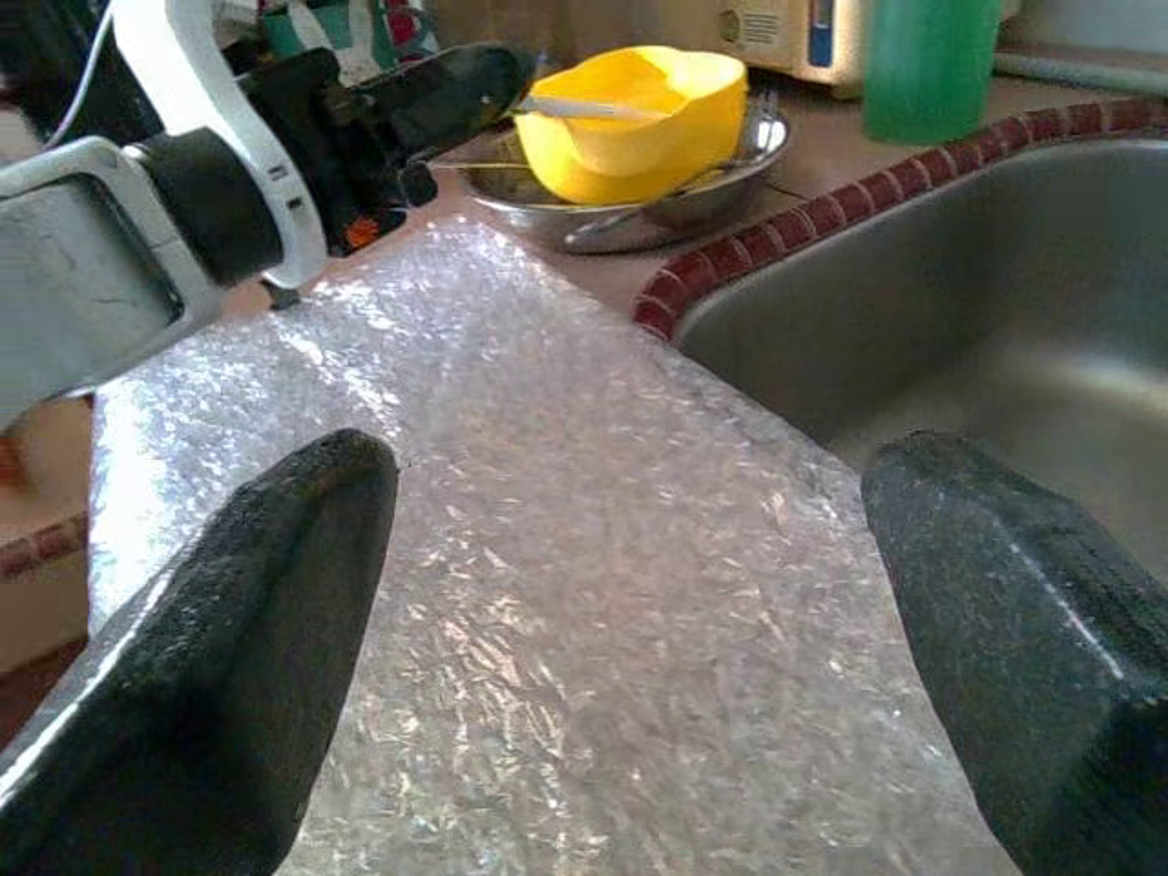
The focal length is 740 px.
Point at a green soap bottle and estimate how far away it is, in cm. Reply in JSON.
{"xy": [931, 46], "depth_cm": 34.9}
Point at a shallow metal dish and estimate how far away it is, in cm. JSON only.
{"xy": [513, 192], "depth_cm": 35.1}
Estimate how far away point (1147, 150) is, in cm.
36.3
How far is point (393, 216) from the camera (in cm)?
25.2
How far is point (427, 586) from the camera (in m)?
0.17
